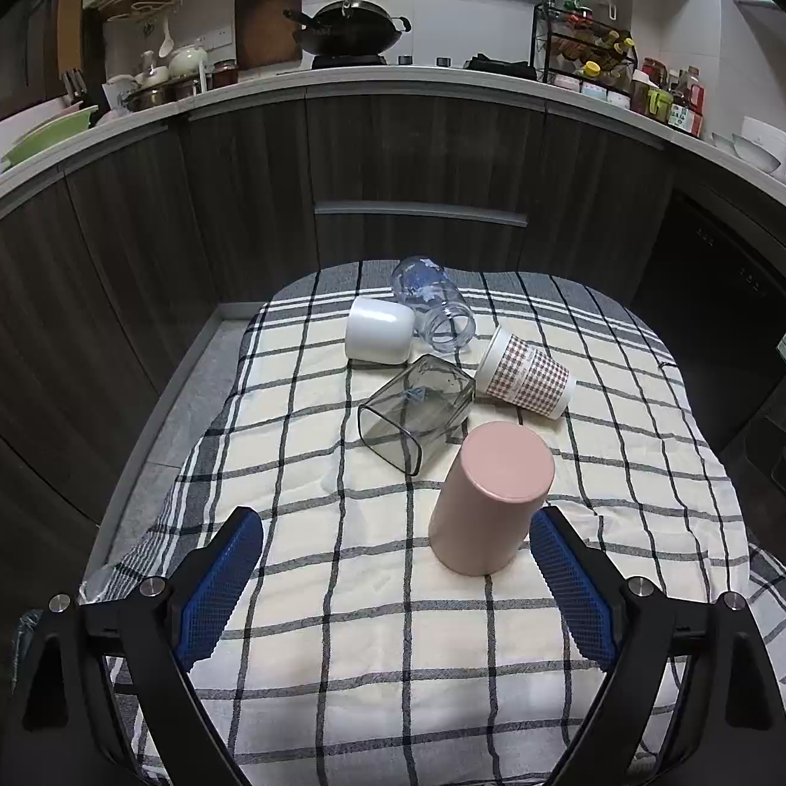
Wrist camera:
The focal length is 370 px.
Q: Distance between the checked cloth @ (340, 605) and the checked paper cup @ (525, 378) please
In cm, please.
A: 25.3 cm
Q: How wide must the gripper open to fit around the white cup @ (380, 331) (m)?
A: 0.068 m
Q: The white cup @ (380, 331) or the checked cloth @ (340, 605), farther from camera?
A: the white cup
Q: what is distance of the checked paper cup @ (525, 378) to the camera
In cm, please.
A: 33.4 cm
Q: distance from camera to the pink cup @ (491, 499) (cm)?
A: 19.2 cm
